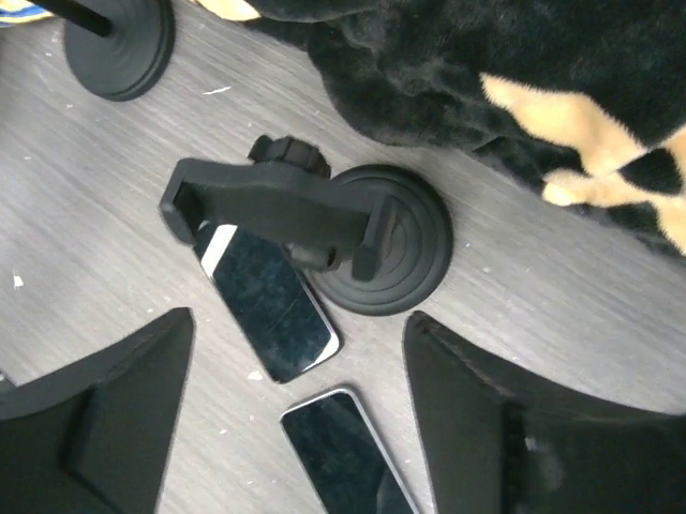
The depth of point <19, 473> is 5.7 cm.
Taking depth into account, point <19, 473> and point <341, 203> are 11.1 cm apart.
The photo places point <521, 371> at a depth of 9.7 cm.
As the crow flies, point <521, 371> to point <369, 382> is 27.8 cm.
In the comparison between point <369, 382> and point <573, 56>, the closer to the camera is point <573, 56>.
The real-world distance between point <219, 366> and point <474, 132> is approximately 27.7 cm.
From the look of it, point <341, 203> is 14.9 cm from the camera.
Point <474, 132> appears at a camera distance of 27.9 cm.
